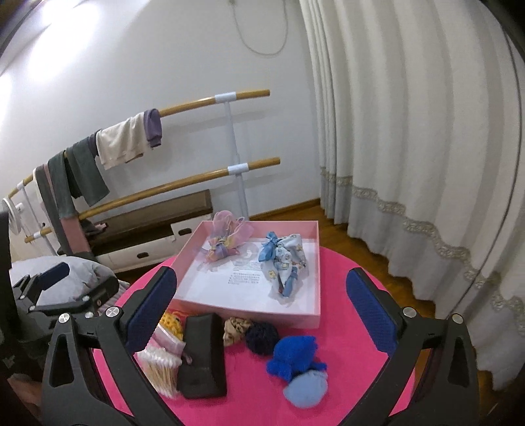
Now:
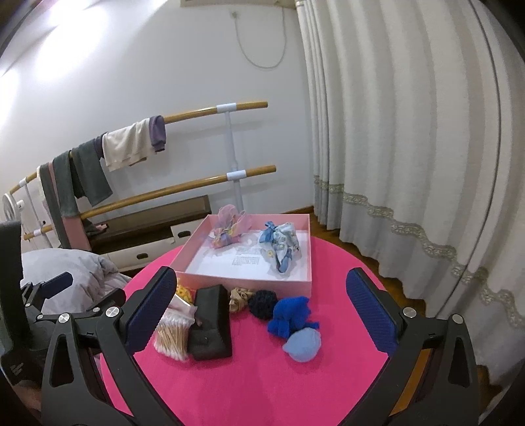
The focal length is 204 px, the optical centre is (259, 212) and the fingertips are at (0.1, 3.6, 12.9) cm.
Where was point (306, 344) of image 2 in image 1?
[310, 390]
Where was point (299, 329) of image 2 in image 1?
[303, 372]
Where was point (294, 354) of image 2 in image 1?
[296, 401]
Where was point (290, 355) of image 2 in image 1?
[292, 401]
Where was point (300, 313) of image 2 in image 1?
[305, 357]
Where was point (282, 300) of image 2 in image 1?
[284, 339]
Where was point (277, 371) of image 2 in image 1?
[277, 414]
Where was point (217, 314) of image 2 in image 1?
[209, 349]
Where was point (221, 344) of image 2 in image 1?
[214, 385]
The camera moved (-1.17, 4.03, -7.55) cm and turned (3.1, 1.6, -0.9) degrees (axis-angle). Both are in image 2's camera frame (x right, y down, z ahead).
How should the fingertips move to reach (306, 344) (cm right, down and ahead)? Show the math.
Match in image 1: (310, 390)
Lens distortion: too large to triangulate
Estimated depth ≈ 22.4 cm
Right of the camera ≈ 6.3 cm
Down from the camera ≈ 17.7 cm
Offset = (right, down, depth) - fingertips = (6.3, 17.7, 22.4) - (0.1, 3.6, 12.9) = (6.2, 14.1, 9.5) cm
Would the fingertips close on that exact spot? no
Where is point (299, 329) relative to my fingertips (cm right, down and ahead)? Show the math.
Match in image 1: (303, 372)
Lens distortion: too large to triangulate
Estimated depth ≈ 25.8 cm
Right of the camera ≈ 5.8 cm
Down from the camera ≈ 17.3 cm
Offset = (right, down, depth) - fingertips = (5.8, 17.3, 25.8) - (0.1, 3.6, 12.9) = (5.7, 13.7, 12.9) cm
Would the fingertips close on that exact spot? no
